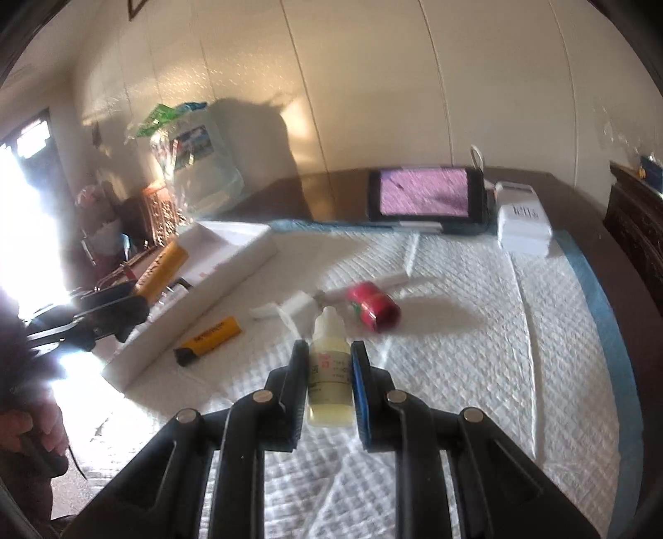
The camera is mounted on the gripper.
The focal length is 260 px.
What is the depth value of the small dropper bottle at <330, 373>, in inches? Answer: 4.0 inches
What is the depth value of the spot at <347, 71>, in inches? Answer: 20.7 inches
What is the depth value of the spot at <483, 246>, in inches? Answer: 10.3 inches
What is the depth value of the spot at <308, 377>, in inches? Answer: 4.1 inches
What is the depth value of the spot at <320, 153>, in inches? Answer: 28.7 inches
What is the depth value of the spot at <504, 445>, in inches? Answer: 1.9 inches
